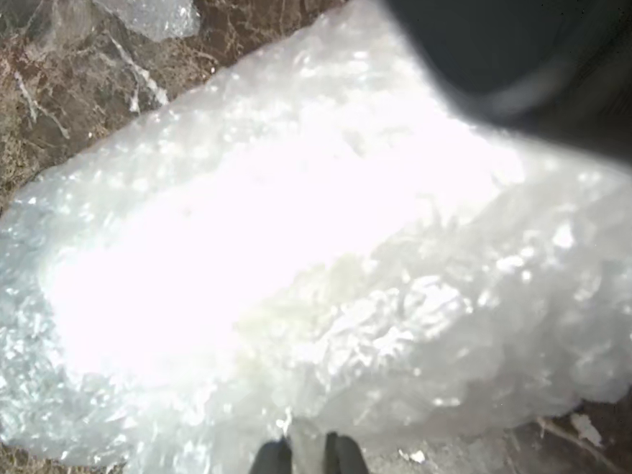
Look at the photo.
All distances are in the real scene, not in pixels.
| est. distance pixel (x=39, y=383) to pixel (x=82, y=235) | 34 mm |
| pixel (x=144, y=298) camera depth | 106 mm |
| measured depth of pixel (x=228, y=439) | 106 mm |
